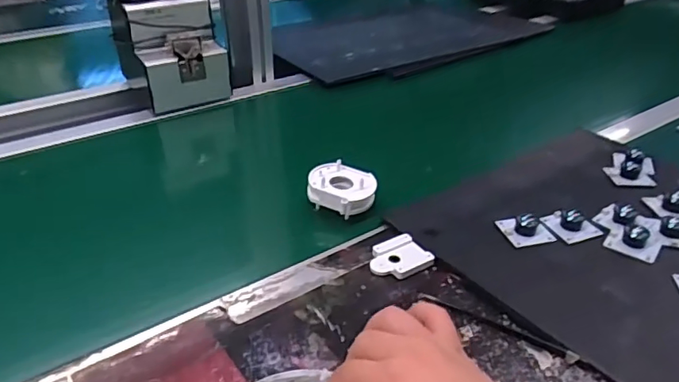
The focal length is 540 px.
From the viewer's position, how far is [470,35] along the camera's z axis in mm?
1088

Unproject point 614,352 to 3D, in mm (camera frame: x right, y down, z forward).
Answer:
(209, 123, 407)

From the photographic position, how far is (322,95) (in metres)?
0.92

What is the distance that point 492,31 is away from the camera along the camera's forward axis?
111.5 centimetres

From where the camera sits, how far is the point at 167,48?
776 mm

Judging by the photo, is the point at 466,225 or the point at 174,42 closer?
the point at 466,225

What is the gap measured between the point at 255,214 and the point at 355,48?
374 millimetres

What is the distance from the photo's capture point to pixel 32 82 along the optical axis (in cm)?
159.9

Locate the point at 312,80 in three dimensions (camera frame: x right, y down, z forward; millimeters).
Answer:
(-47, -192, 929)

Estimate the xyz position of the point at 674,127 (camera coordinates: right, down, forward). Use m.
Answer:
(0.479, -0.090, 0.765)

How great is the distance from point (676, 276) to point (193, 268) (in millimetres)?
725

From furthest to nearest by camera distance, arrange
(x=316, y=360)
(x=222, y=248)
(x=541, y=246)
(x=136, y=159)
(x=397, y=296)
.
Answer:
(x=222, y=248) → (x=136, y=159) → (x=541, y=246) → (x=397, y=296) → (x=316, y=360)

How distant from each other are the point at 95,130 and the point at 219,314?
17.89 inches

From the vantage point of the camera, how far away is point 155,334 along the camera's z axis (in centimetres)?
43.2

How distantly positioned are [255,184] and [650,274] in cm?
69.6

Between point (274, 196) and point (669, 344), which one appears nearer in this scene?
point (669, 344)

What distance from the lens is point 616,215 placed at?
54.3 cm

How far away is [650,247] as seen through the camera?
508mm

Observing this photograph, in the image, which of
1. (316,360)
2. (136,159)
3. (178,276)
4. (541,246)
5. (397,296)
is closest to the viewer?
(316,360)

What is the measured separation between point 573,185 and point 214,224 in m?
0.62

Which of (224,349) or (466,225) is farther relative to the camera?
(466,225)

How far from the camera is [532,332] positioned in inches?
16.84

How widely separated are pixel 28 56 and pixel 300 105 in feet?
3.56
